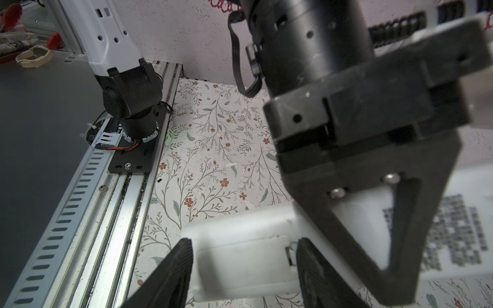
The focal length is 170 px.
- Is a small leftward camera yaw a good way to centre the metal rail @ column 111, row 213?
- yes
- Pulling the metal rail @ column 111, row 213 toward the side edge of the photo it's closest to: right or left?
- left
